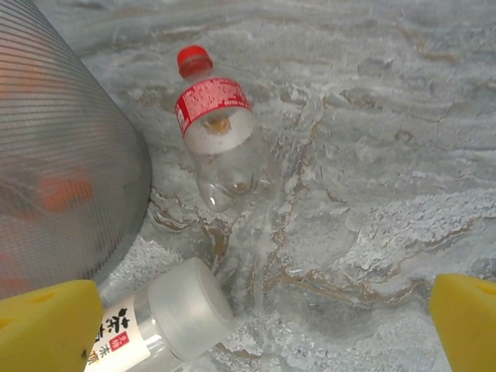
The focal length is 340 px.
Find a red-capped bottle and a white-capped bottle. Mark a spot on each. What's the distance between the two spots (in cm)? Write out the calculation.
Red-capped bottle: pixel (223, 139), depth ≈ 26.5 cm
White-capped bottle: pixel (160, 328), depth ≈ 20.2 cm
Difference across the image ≈ 12.3 cm
Depth difference = 26.5 - 20.2 = 6.3 cm
Total distance = sqrt(difference across the image^2 + depth difference^2) = sqrt(12.3^2 + 6.3^2) = 13.8 cm
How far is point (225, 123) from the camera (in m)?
0.259
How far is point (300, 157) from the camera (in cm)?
29.3
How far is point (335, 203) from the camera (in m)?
0.271
